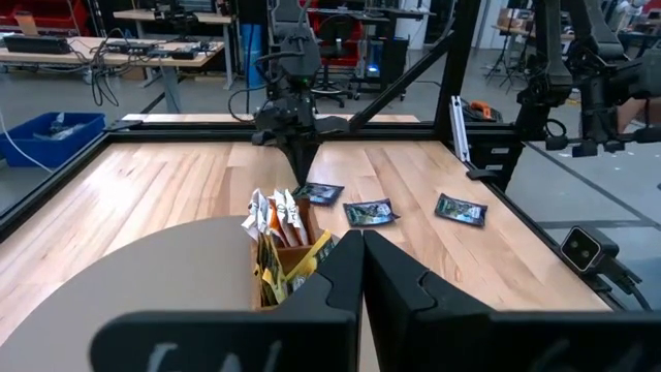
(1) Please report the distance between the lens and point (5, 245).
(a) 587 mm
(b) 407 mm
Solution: b
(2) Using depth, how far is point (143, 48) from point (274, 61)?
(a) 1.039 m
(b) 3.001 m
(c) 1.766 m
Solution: c
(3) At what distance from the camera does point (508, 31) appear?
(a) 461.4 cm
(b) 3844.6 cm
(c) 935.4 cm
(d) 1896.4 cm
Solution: a
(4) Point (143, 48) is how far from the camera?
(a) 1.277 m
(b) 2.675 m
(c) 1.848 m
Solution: c
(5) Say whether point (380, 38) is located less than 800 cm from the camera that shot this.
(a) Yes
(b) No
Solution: a
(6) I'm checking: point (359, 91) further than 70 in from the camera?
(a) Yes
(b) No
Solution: a
